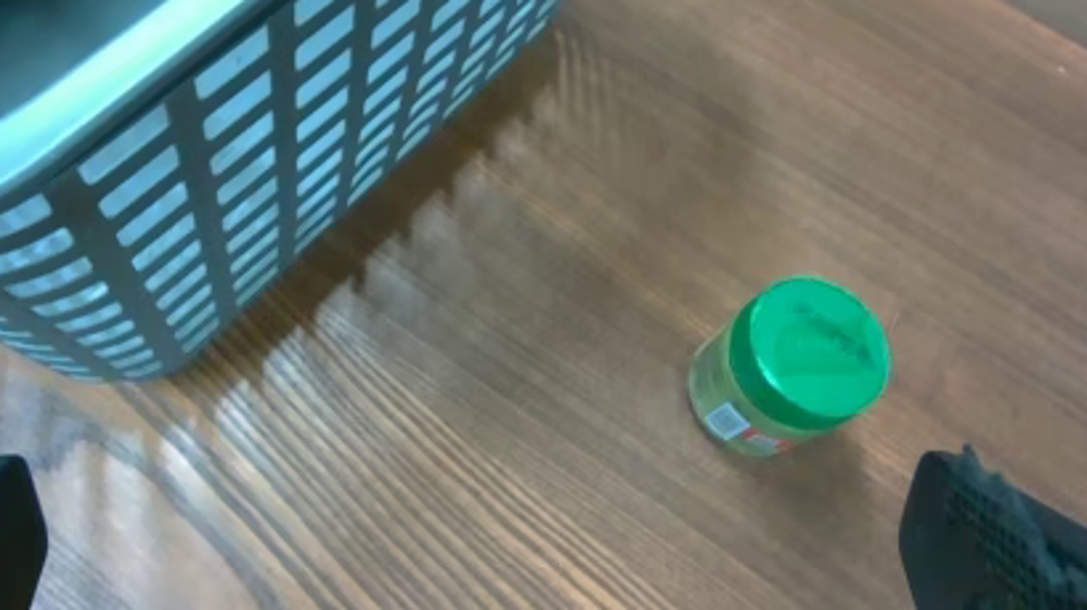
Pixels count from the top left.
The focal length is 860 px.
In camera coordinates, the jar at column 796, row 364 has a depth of 37.6 centimetres.
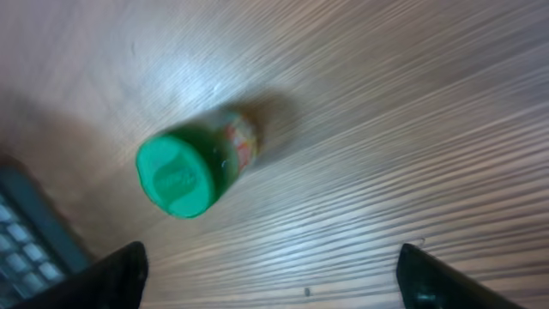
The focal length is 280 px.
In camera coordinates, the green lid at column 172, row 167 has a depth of 18.8 centimetres.
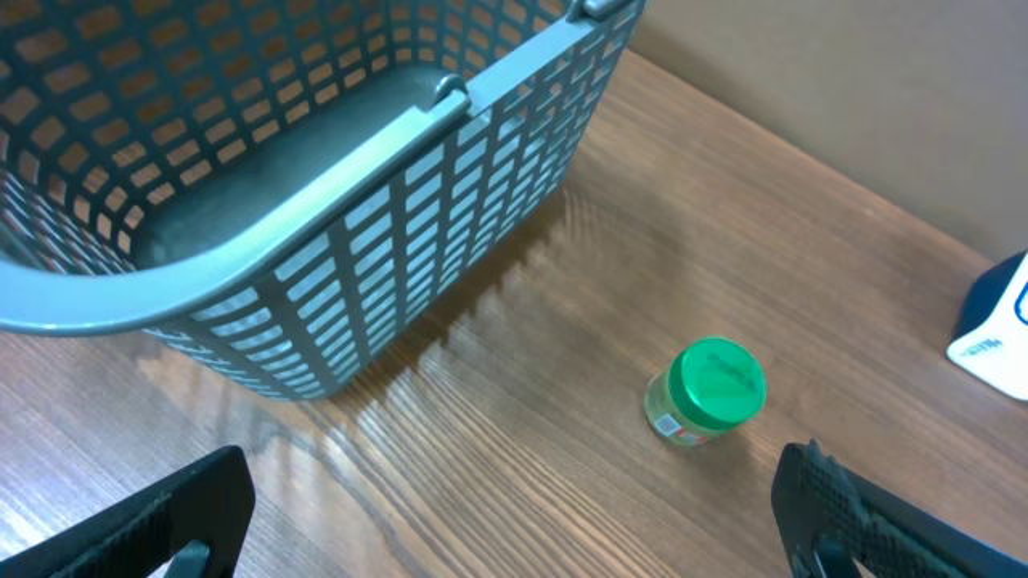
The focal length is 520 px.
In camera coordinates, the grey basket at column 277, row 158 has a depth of 50.6 centimetres.
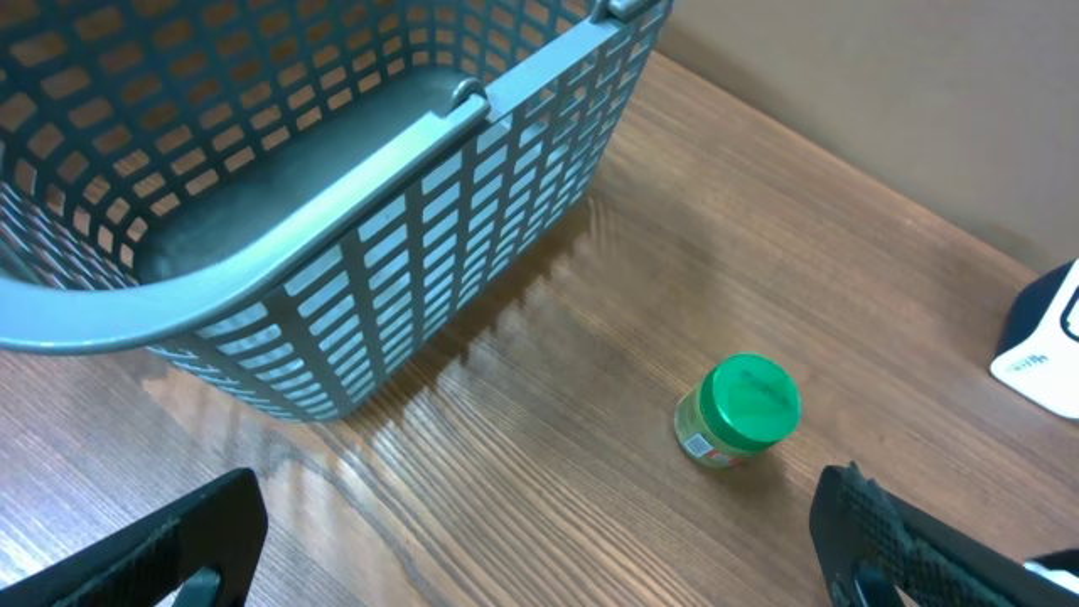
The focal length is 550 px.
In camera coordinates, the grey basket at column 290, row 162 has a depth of 51.1 centimetres.
